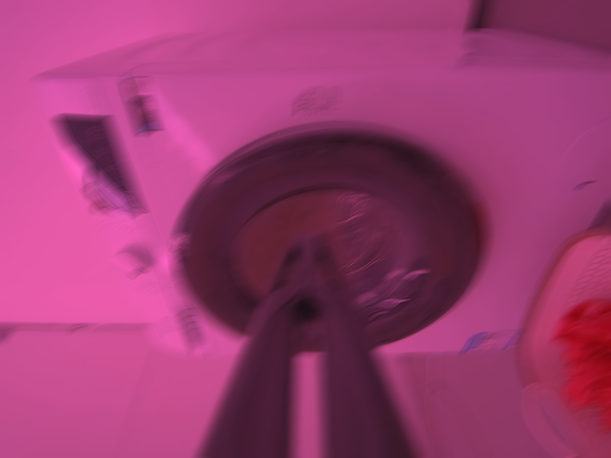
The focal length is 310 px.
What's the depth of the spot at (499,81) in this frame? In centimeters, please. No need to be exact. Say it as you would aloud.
thirty-eight centimetres
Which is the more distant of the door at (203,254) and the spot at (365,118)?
the door at (203,254)
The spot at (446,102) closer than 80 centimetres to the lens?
yep
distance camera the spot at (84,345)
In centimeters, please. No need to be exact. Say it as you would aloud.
one hundred forty-seven centimetres
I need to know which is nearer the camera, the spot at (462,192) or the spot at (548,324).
the spot at (462,192)
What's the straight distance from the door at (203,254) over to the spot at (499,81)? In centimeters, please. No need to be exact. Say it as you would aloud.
forty-seven centimetres
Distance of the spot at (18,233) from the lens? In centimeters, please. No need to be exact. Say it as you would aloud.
one hundred twenty centimetres
